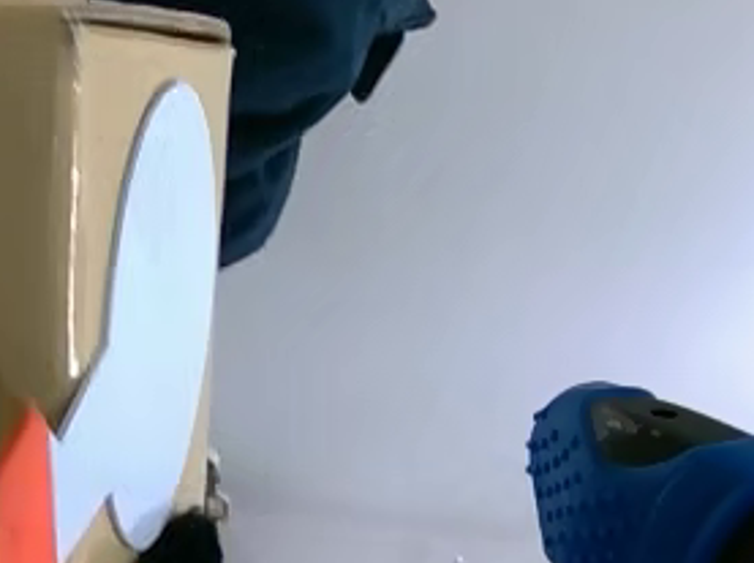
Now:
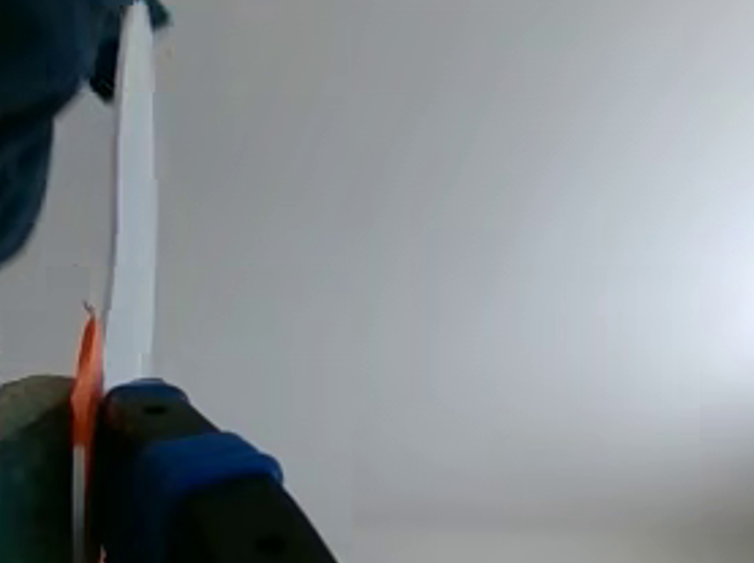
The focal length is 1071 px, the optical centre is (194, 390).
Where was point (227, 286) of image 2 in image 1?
[432, 286]
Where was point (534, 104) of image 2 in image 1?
out of view
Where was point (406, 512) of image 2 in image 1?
hidden
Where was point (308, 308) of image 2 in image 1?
[515, 315]
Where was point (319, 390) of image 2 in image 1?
[516, 399]
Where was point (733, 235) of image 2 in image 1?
out of view
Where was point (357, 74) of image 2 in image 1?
[600, 76]
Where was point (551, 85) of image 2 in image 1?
out of view
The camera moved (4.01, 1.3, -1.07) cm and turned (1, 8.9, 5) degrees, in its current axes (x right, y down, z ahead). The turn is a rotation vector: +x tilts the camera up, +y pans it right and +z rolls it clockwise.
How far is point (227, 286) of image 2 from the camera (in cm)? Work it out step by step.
Match in image 1: (432, 286)
Lens distortion: small
Corrected for the turn = (432, 286) rotated by (-1, -8.9, -5) degrees = (253, 294)
Shift in x = 253 - 227 = 26 px
Pixels from centre = 253 - 194 = 59 px
Depth = (focal length * move right - pixels from centre * move ahead) / shift = (1071 * 4.01 - 59 * (-1.07)) / 26 = (4294.71 - (-63.13)) / 26 = 4357.84 / 26 = 167.6 cm
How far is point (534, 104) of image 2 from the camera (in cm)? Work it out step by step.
Match in image 1: out of view, so can't triangulate
Depth: about 127.7 cm
